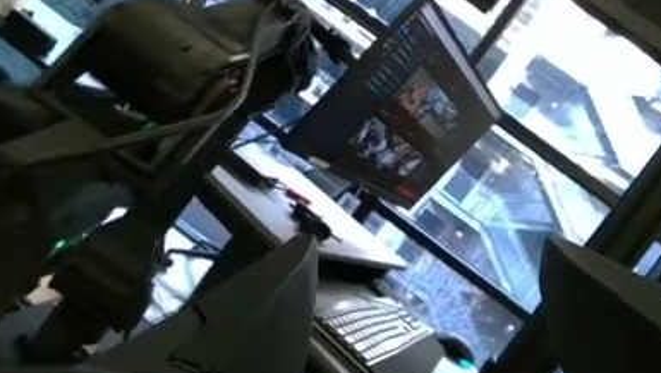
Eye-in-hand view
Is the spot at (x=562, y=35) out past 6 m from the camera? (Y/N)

N

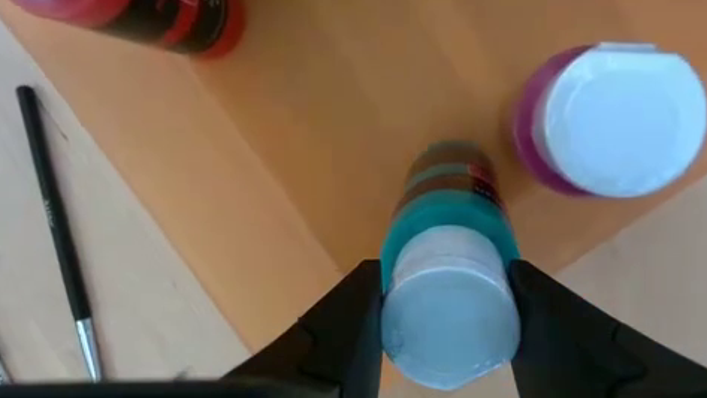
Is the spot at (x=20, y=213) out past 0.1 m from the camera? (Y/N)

Y

